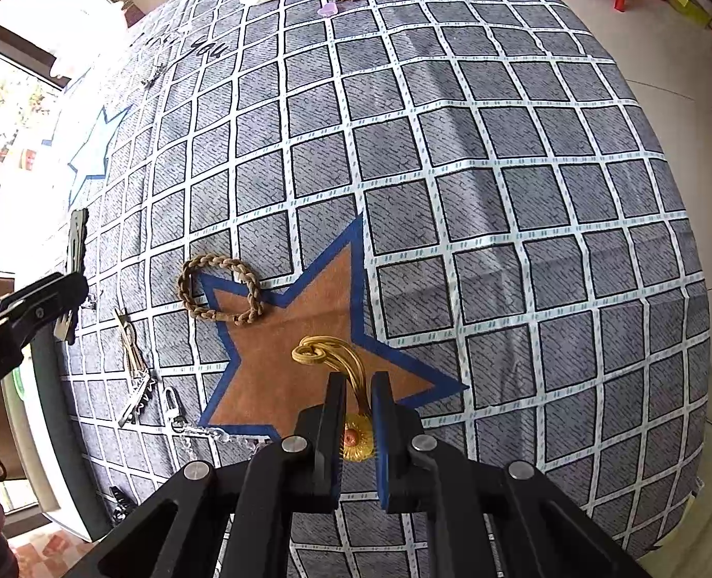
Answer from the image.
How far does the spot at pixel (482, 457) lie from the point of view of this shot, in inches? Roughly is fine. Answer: 5 inches
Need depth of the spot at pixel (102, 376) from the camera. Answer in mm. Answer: 201 millimetres
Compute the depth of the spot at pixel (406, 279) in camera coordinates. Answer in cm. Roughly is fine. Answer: 16 centimetres
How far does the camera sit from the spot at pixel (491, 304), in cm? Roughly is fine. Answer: 15 centimetres
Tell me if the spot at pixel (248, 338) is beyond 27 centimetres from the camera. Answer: no
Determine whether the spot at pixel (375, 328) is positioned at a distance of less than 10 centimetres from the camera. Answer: no
